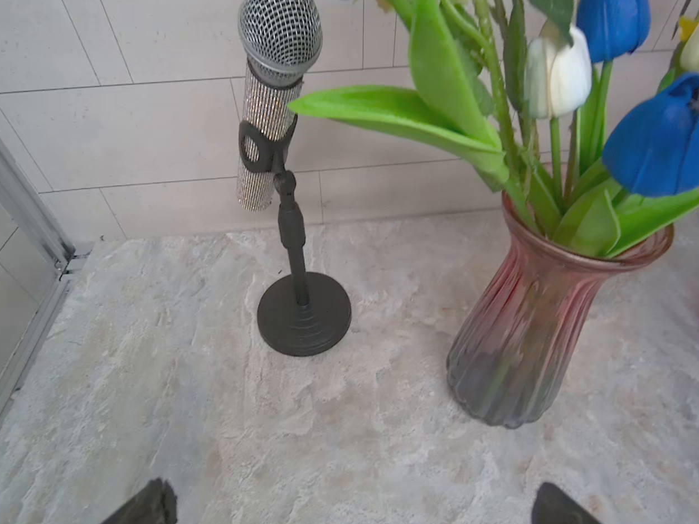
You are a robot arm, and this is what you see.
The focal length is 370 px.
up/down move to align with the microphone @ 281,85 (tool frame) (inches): up by 3.3
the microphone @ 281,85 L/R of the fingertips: left
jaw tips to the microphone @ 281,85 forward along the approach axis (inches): 8.3
